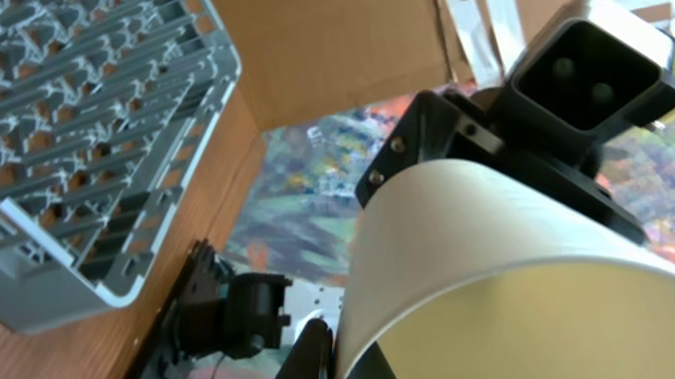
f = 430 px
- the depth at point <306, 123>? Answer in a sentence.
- From the viewpoint of this photo, point <306, 123> is 967 mm away.
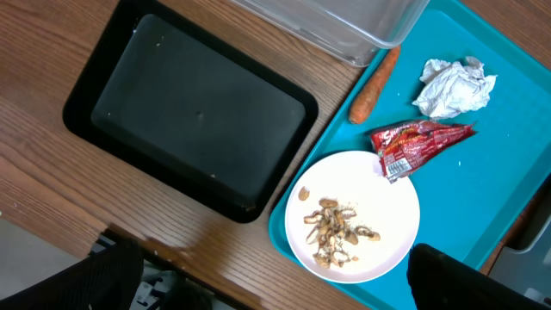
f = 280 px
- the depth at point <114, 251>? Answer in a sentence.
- From the viewpoint of this photo, point <114, 251> is 81 mm away.
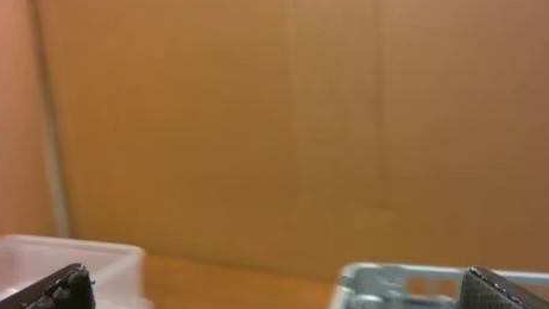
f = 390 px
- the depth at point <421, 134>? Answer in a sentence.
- From the viewpoint of this photo, point <421, 134> is 574 mm away.
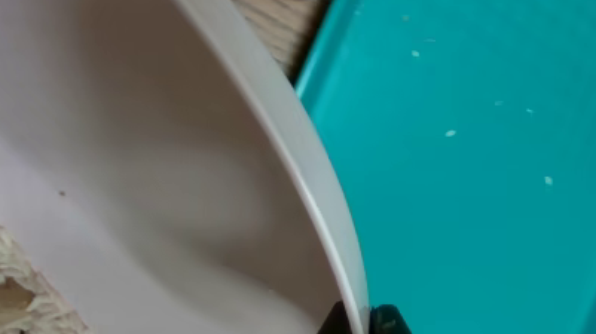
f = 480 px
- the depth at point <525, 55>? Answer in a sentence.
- From the viewpoint of this photo, point <525, 55> is 286 mm away.
